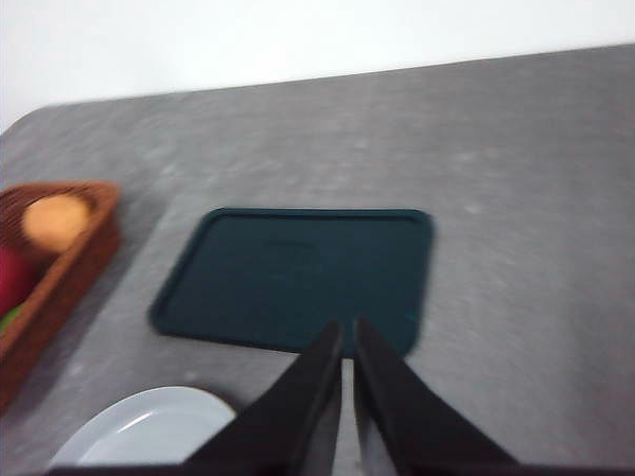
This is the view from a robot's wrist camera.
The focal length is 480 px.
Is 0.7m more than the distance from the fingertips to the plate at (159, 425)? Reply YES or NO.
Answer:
YES
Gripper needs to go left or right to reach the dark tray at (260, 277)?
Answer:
left
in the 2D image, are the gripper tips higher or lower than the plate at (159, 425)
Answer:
higher
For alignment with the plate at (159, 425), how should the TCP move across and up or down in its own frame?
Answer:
left: 15.0cm and down: 22.2cm
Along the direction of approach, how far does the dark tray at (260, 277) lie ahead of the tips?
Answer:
31.8cm
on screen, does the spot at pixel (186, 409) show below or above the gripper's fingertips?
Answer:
below
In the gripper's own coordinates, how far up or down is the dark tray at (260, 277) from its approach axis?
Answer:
down: 15.2cm
